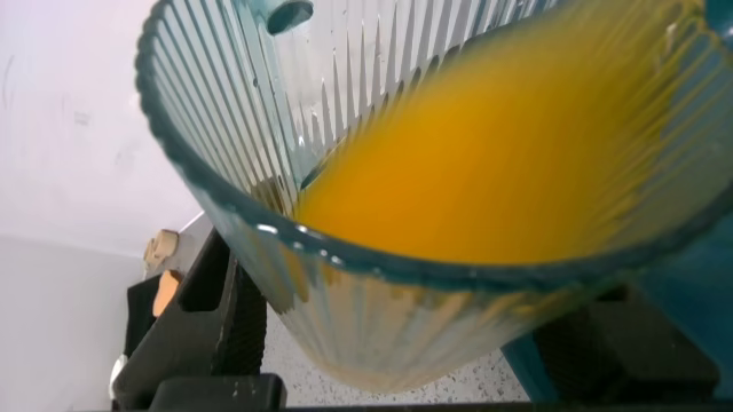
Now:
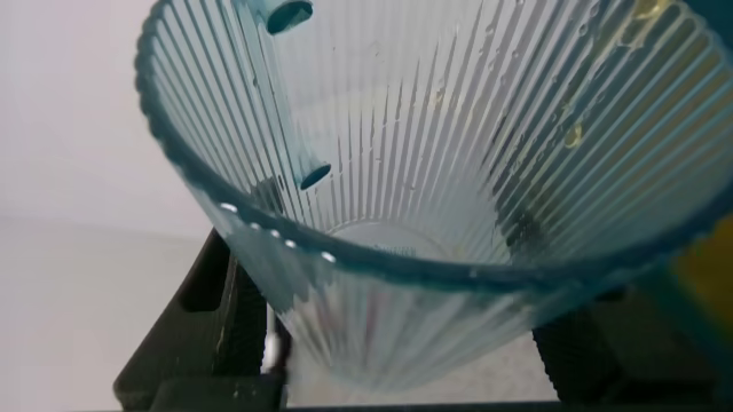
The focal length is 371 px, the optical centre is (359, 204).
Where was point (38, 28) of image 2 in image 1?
out of view
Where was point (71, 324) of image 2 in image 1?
out of view
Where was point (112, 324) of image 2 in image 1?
out of view
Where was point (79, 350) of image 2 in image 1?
out of view
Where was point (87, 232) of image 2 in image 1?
out of view
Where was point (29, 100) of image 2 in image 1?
out of view
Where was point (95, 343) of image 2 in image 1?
out of view
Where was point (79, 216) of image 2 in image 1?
out of view
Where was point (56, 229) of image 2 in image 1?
out of view
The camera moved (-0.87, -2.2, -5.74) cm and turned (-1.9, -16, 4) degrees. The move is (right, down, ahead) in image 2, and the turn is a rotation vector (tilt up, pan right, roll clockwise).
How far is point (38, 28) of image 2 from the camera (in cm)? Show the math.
Match in image 1: out of view, so can't triangulate
Depth ≈ 34.6 cm
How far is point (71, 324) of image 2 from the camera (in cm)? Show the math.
Match in image 1: out of view, so can't triangulate
Depth ≈ 41.9 cm
